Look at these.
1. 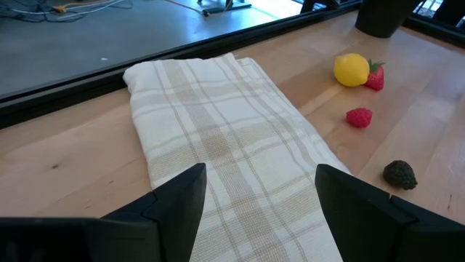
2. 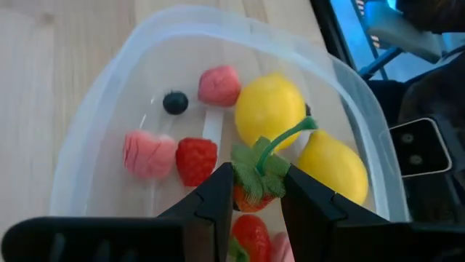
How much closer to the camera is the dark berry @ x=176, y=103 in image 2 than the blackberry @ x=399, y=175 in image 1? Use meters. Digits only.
0.078
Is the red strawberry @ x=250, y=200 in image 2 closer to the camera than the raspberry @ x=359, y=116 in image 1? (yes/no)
Yes
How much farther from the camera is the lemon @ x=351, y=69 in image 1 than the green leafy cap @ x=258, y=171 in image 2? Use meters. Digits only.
0.229
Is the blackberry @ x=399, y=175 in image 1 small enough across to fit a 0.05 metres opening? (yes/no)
Yes
